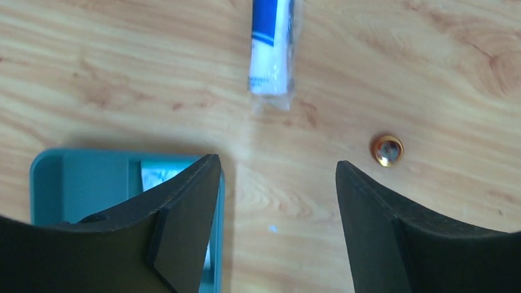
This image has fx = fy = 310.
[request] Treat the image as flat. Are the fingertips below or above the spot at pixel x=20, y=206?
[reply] Above
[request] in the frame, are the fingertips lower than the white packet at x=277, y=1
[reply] Yes
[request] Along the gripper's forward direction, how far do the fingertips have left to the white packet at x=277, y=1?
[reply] Around 132 mm
